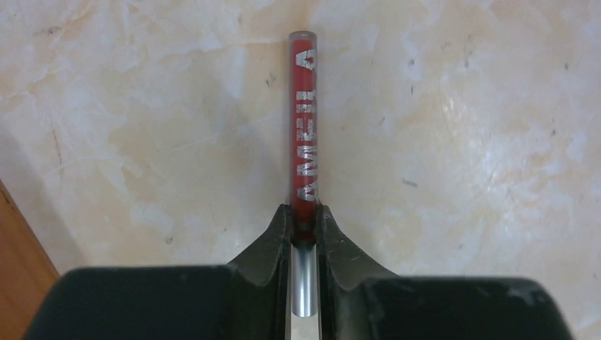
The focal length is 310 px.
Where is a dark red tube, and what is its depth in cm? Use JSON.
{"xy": [303, 39], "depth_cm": 13.4}
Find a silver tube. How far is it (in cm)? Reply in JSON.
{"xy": [307, 290], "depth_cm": 14.0}
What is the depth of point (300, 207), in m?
0.14
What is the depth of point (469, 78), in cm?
13.7
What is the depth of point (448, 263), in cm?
15.0
